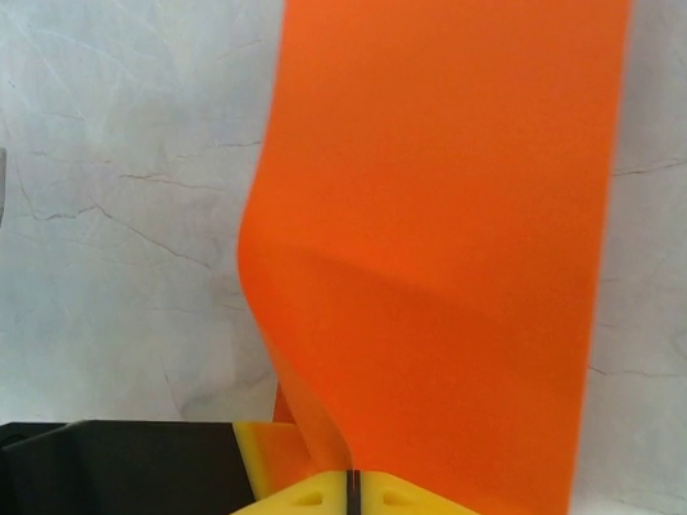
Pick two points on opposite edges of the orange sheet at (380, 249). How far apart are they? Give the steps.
Real size: about 10.7 cm
Edge pixels: (242, 233), (595, 275)
Size in pixels = sqrt((595 - 242)^2 + (275 - 233)^2) = 355 px
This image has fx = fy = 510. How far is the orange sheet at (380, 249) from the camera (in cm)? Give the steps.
Distance = focal length * real size / size in pixels = 510 * 10.7 / 355 = 15.4 cm
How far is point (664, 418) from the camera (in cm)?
12.2
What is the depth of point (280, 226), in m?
0.16
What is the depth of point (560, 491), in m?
0.13
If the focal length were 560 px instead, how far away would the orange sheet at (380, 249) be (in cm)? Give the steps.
Distance = focal length * real size / size in pixels = 560 * 10.7 / 355 = 16.9 cm
